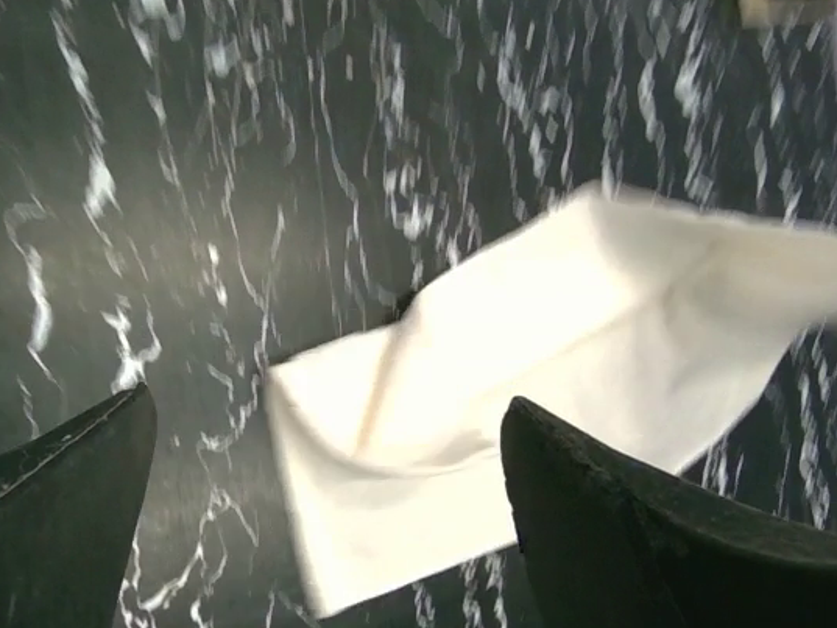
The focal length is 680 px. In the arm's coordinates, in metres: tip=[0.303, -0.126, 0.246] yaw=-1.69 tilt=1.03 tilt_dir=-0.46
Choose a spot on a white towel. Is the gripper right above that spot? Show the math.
White towel: at (627, 314)
Spot straight below the gripper: (124, 380)
Error right in the picture ~ 0.358 m
Error up in the picture ~ 0.045 m
Picture right, in the arm's axes = (cos(yaw), sin(yaw)) = (cos(-1.69), sin(-1.69)) = (-0.119, -0.993)
Picture up, in the arm's axes = (-sin(yaw), cos(yaw)) = (0.993, -0.119)
Move = error right * picture right + error up * picture up = 0.358 * (-0.119, -0.993) + 0.045 * (0.993, -0.119) = (0.002, -0.361) m
Target = tip + move = (0.303, -0.126) + (0.002, -0.361) = (0.305, -0.487) m
Length of the move = sqrt(0.002**2 + (-0.361)**2) = 0.361 m
Lined up (within 0.02 m)? 0.361 >= 0.02, so no
